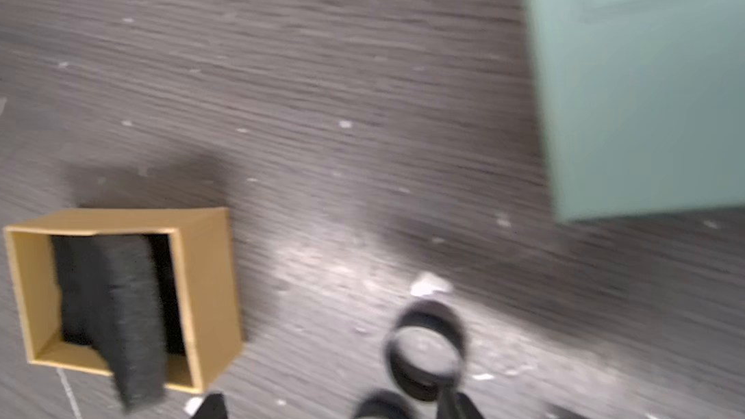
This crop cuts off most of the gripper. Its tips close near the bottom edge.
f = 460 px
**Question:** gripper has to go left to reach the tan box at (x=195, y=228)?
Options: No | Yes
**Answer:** Yes

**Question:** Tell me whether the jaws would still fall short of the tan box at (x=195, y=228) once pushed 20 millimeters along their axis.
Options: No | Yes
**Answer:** Yes

